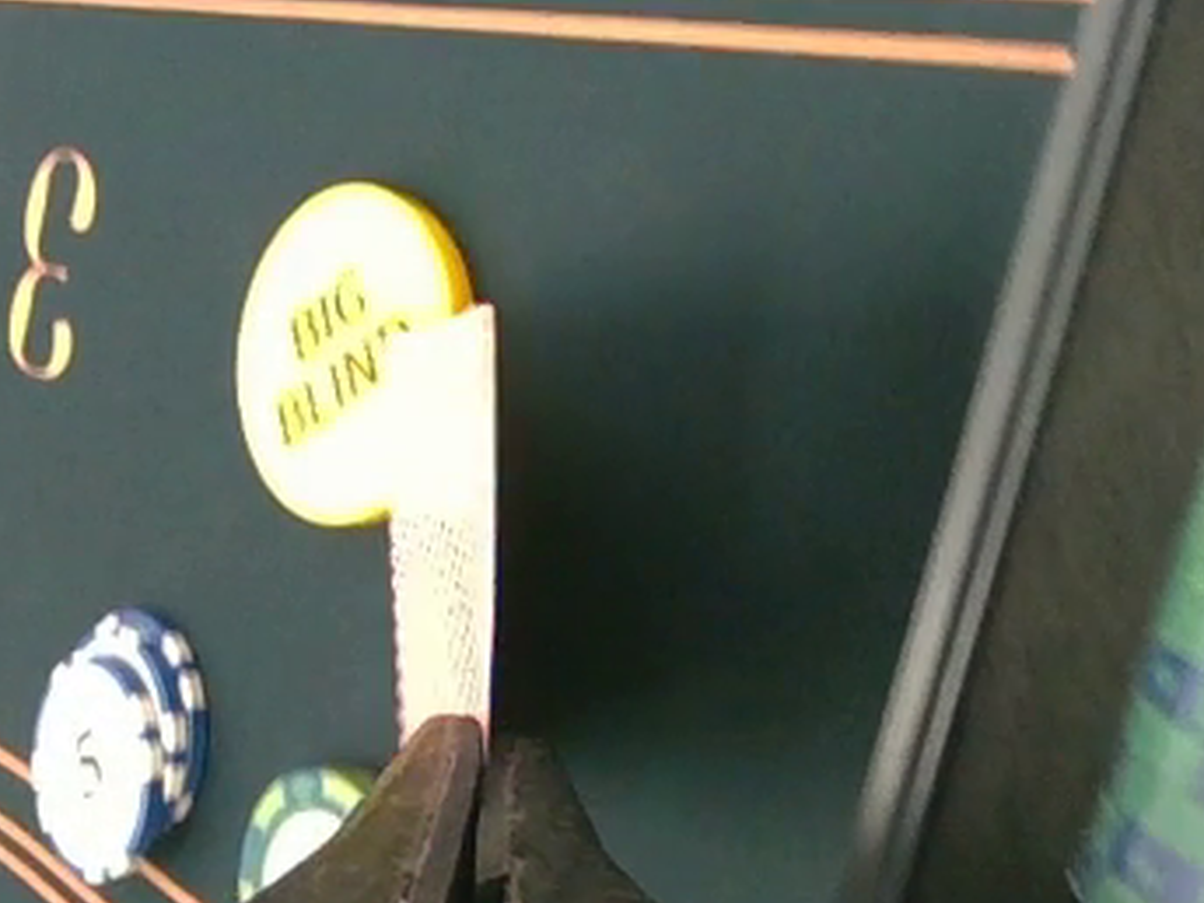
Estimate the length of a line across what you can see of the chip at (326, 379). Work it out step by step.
Actual size ≈ 5.1 cm
Endpoints: (280, 498), (398, 195)
Size in the image = √((398 − 280)² + (498 − 195)²) = 325 px
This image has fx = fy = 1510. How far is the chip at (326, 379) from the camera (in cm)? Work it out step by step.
Distance = focal length × actual size / size in the image = 1510 × 5.1 / 325 = 23.7 cm
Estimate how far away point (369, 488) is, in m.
0.224
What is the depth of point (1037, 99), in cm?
15.7
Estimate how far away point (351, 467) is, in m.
0.226
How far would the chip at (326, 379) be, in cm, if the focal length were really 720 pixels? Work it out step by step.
Distance = focal length × actual size / size in the image = 720 × 5.1 / 325 = 11.3 cm
